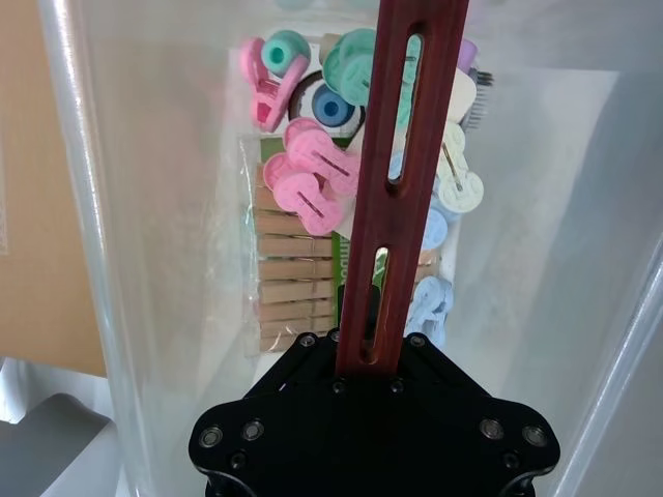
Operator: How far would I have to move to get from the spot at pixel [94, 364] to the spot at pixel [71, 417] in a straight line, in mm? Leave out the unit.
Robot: 96
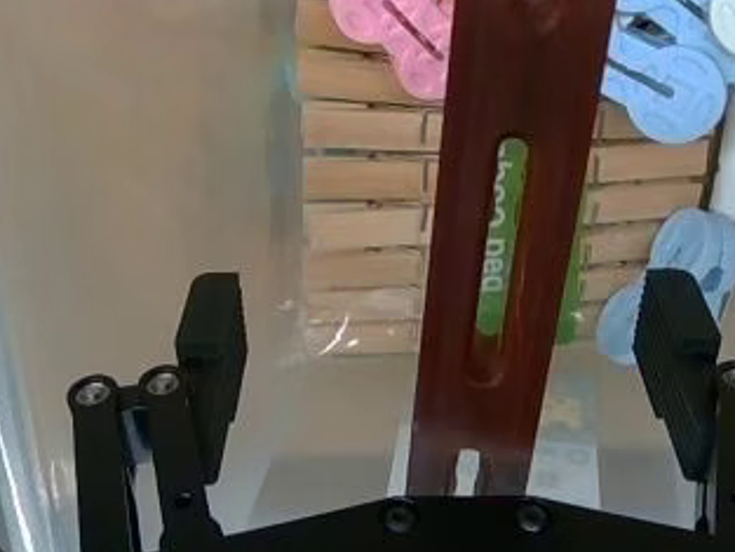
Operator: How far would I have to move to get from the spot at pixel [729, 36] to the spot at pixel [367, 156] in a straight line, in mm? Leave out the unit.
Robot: 106
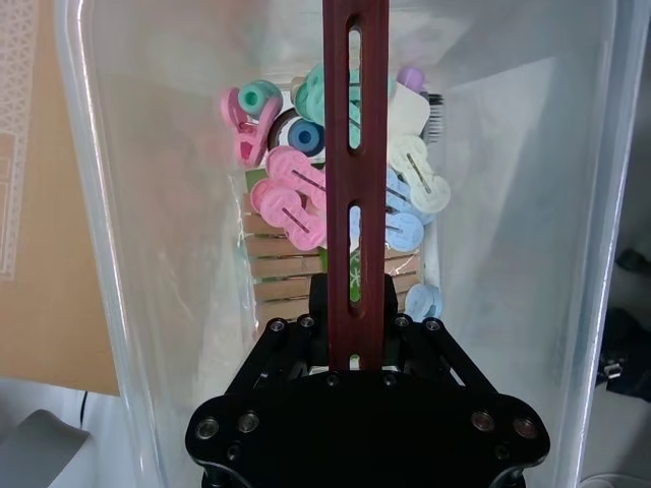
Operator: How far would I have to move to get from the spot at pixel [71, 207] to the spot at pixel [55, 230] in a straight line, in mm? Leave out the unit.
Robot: 34
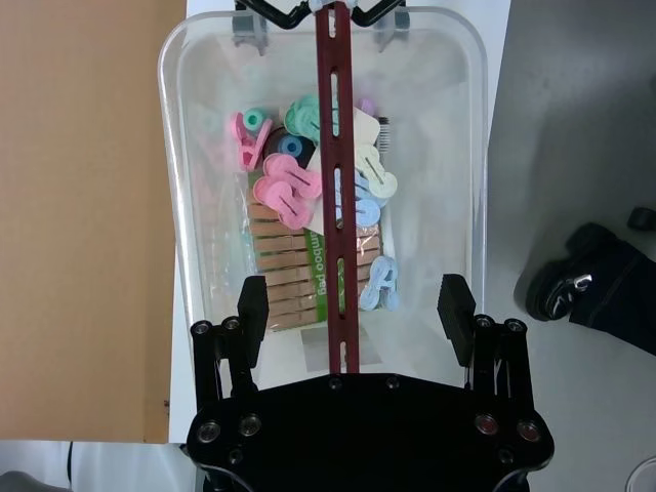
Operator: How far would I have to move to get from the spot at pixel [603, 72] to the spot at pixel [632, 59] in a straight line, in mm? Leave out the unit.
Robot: 76
